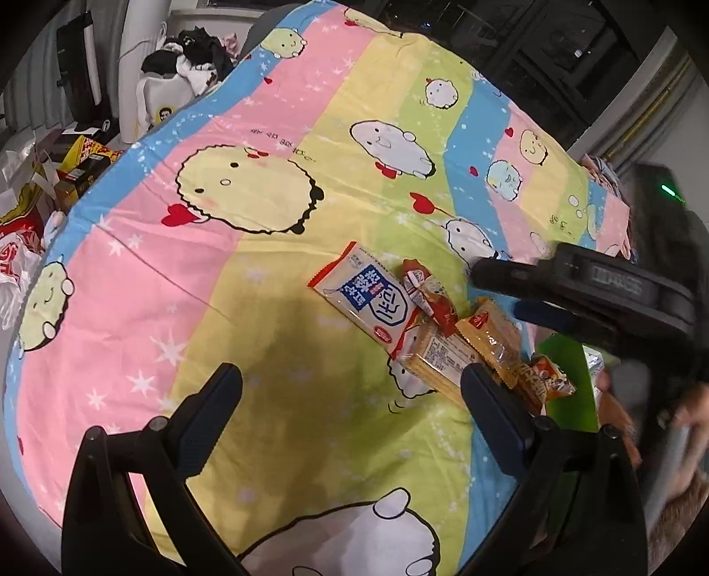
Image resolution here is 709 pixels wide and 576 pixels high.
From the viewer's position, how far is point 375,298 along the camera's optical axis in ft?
0.737

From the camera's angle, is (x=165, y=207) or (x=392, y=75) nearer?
(x=165, y=207)

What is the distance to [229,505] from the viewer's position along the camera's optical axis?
108 mm

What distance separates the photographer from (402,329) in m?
0.225

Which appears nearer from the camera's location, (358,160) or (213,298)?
(213,298)

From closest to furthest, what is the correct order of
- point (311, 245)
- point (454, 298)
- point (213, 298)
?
1. point (213, 298)
2. point (311, 245)
3. point (454, 298)

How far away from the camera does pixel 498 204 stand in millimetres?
487

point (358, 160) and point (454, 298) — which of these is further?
point (358, 160)

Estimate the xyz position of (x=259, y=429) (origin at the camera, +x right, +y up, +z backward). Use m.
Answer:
(-0.060, -0.088, -0.147)

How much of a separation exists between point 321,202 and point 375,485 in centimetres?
26.0

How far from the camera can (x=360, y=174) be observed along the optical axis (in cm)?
32.9

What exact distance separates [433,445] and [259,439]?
0.131m

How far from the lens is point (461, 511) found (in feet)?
0.508

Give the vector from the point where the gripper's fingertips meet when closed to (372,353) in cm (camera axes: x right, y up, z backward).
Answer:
(1.4, -1.6, -8.1)

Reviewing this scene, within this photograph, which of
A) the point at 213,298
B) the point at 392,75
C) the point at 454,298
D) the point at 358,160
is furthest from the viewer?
the point at 392,75

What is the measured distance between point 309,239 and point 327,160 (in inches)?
5.50

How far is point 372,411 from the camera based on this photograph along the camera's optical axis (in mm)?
184

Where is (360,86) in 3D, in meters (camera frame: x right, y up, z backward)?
(0.009, 0.378, -0.404)

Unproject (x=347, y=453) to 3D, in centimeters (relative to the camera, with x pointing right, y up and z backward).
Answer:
(-0.5, -11.0, -15.8)

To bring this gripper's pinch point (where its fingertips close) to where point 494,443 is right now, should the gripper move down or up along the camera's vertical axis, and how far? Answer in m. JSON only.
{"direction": "down", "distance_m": 0.018}

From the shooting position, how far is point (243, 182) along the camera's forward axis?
23.6 cm

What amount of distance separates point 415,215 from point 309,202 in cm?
13.7

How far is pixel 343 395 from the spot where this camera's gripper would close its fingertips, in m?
0.066

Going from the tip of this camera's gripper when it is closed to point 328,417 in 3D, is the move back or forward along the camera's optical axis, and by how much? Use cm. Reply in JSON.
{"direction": "forward", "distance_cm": 3.9}

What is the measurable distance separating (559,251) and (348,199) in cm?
23.9

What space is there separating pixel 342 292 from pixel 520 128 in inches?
24.74

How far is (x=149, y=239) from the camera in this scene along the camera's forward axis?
0.532ft
